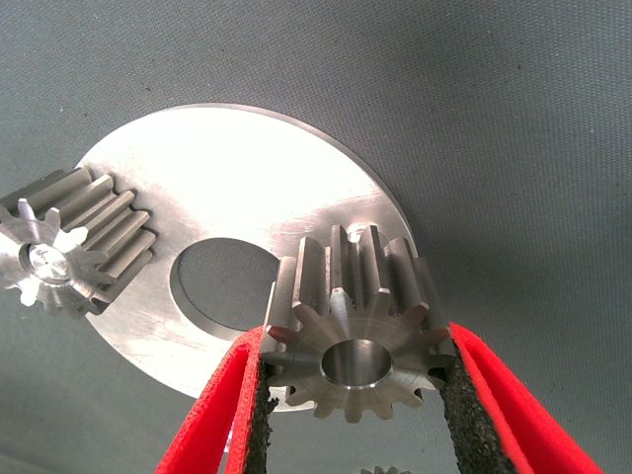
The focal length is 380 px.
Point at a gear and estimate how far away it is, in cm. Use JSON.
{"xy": [75, 244], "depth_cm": 10.9}
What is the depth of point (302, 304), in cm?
7.5
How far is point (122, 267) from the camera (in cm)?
11.9
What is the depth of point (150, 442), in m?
0.219
